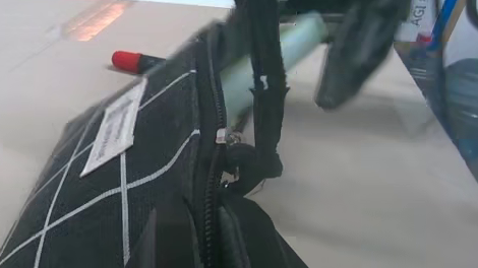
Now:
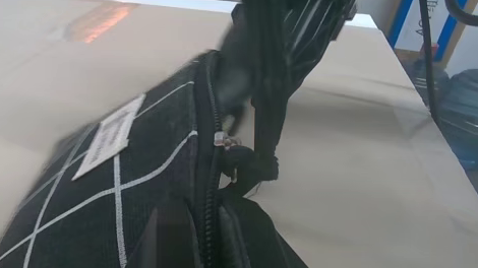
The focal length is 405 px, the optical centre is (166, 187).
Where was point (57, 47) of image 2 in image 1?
[55, 46]
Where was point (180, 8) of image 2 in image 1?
[177, 4]
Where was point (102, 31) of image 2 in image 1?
[99, 30]
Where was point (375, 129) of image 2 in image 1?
[377, 123]
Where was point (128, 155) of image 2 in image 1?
[134, 153]
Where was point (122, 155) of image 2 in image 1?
[128, 153]
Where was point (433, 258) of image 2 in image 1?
[439, 252]
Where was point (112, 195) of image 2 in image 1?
[118, 194]
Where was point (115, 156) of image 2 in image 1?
[121, 154]
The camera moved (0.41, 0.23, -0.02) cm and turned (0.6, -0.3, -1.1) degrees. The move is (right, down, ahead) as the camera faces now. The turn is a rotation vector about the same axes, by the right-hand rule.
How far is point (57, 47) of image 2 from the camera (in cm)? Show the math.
In image 1: (55, 46)
Lens distortion: small
Without the rotation = (55, 46) rotated by (-0.6, 0.3, 1.1) degrees = (60, 49)
Parallax in x = 60 - 57 = 3 px, too small to triangulate
Depth ≈ 47.4 cm
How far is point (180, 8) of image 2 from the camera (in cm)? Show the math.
In image 1: (177, 4)
Lens distortion: small
Without the rotation = (177, 4) rotated by (-0.6, 0.3, 1.1) degrees = (183, 9)
Parallax in x = 183 - 180 = 3 px, too small to triangulate
Depth ≈ 64.2 cm
